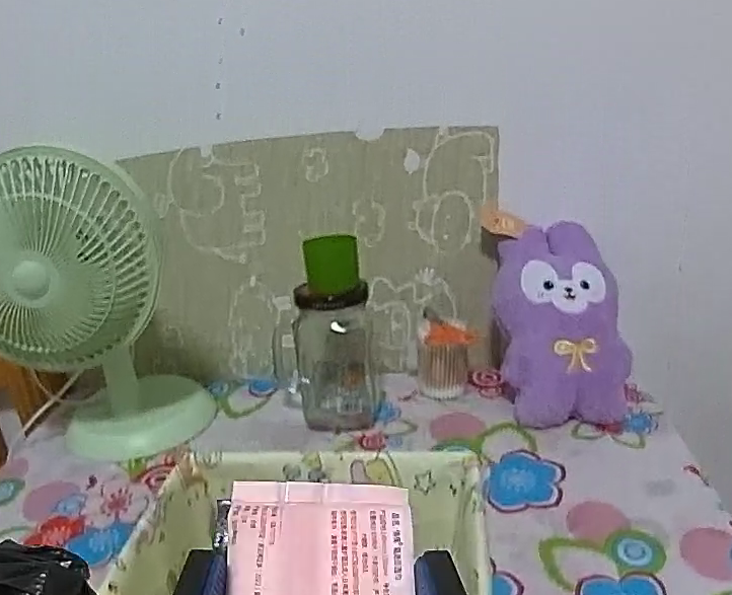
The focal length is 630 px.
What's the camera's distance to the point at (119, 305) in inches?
20.0
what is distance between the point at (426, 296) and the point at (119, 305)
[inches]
13.7
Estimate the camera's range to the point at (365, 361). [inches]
23.5
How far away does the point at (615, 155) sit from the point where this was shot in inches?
25.9
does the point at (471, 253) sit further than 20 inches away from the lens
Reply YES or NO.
YES
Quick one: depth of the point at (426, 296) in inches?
28.1
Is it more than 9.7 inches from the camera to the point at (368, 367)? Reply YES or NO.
YES
